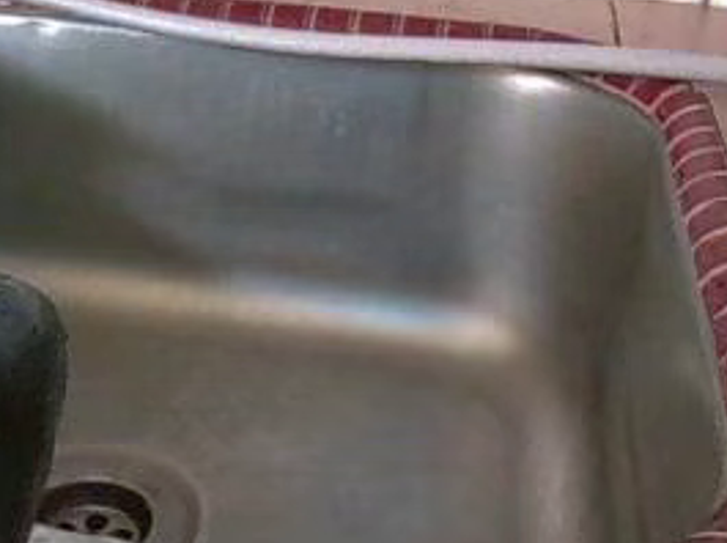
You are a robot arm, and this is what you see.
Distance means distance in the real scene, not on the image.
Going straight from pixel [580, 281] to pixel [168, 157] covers 19.4 centimeters.
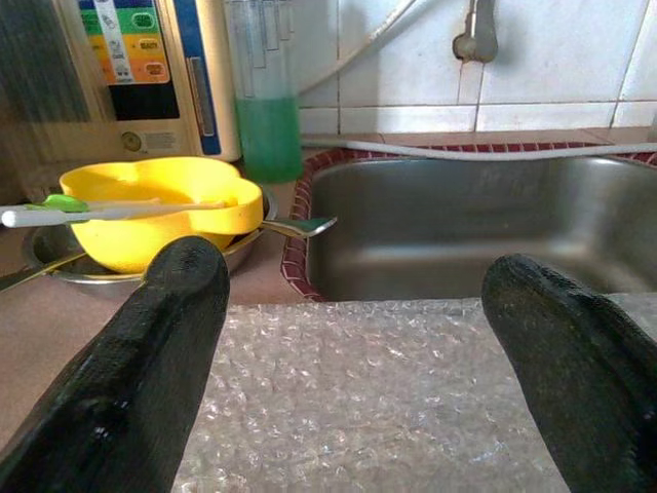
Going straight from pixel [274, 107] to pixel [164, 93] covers 10.2 centimeters.
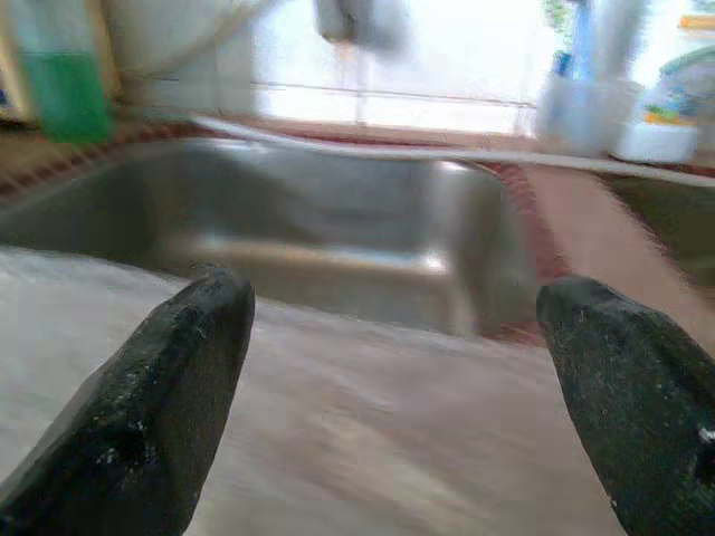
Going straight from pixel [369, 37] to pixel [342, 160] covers 15.0 centimeters.
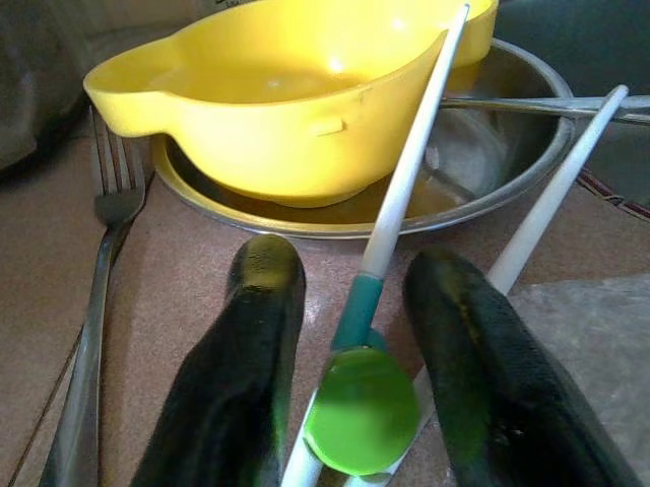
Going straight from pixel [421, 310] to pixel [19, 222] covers 19.4 centimeters.
